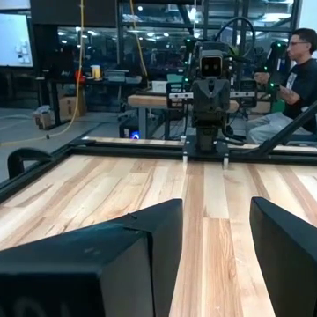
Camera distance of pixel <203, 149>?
0.760 meters.
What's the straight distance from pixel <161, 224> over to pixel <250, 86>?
About 0.597 meters, straight-line.
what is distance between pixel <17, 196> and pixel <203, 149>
Roughly 0.444 meters in a straight line.
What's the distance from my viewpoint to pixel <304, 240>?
0.066 meters from the camera.
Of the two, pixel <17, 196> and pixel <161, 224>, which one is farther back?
Pixel <17, 196>.
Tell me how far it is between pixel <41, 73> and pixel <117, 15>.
1.321 meters
